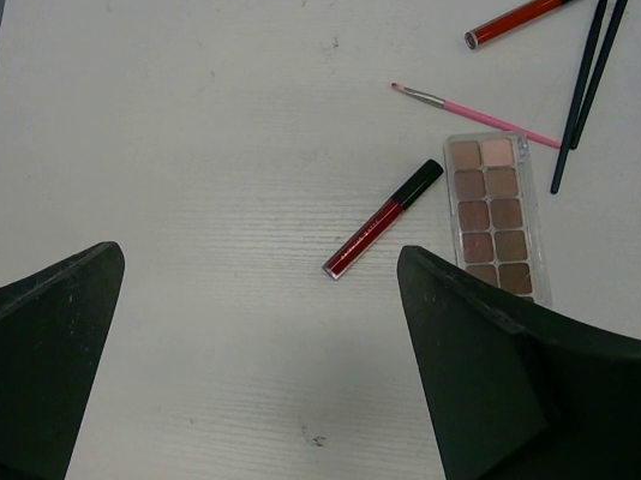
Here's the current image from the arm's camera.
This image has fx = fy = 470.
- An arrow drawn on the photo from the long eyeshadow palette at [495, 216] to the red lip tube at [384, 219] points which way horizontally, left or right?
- Left
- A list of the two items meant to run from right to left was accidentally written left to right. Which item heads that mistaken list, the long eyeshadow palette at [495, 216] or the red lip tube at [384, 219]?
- The red lip tube
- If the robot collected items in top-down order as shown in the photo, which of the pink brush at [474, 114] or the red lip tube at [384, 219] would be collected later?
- The red lip tube
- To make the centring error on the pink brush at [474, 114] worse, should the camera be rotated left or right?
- Left
